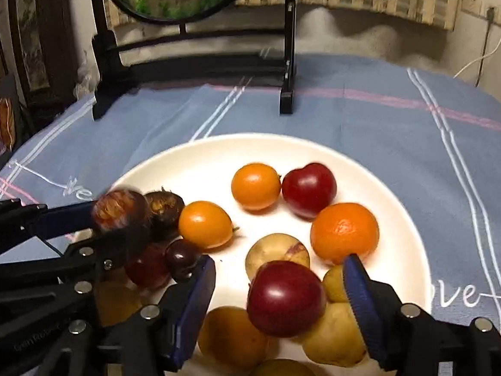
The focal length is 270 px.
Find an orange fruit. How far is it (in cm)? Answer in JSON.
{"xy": [345, 232], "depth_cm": 15.3}
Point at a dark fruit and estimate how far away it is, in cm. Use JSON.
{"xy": [119, 209], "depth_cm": 13.4}
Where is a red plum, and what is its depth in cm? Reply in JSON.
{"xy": [287, 299], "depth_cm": 11.0}
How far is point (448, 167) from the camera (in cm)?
24.7
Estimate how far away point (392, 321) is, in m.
0.071
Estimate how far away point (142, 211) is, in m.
0.144
